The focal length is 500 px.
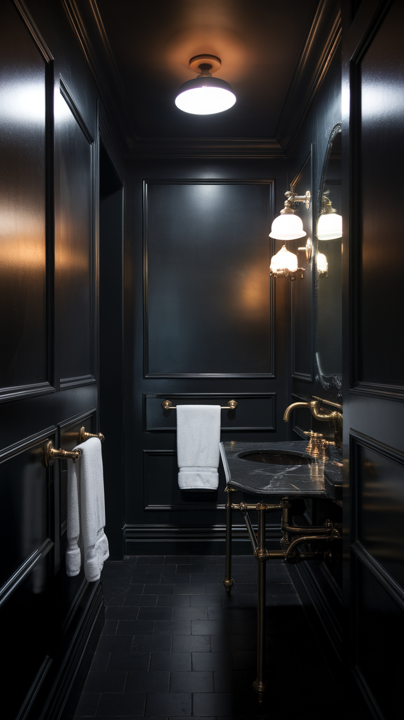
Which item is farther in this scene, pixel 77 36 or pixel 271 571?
pixel 271 571

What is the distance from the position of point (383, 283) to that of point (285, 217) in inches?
51.7

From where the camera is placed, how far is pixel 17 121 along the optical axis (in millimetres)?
1229

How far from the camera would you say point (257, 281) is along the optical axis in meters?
3.14

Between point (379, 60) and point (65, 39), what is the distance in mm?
1111

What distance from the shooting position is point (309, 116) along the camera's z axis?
246 centimetres

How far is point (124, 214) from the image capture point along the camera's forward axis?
3086 mm

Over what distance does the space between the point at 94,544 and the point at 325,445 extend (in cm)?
105

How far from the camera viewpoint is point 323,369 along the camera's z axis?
2270 millimetres

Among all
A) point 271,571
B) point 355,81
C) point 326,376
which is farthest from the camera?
point 271,571

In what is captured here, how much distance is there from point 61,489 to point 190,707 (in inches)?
34.1

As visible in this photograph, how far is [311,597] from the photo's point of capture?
2.35 metres

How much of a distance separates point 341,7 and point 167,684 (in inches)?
89.5

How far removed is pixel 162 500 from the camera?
10.2 feet

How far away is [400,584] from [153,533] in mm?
2289

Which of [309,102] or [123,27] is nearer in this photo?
[123,27]

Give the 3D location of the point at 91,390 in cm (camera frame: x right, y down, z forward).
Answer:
(-47, 13, 214)

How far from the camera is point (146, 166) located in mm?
3119

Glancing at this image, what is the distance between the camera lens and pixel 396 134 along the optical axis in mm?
1019

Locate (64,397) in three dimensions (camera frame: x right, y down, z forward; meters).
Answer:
(-0.46, 0.13, 1.68)

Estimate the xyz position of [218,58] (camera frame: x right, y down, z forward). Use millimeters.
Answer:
(71, -1321, 2193)

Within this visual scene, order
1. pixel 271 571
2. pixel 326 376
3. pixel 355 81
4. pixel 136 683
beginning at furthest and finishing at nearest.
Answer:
1. pixel 271 571
2. pixel 326 376
3. pixel 136 683
4. pixel 355 81

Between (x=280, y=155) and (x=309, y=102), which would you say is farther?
(x=280, y=155)
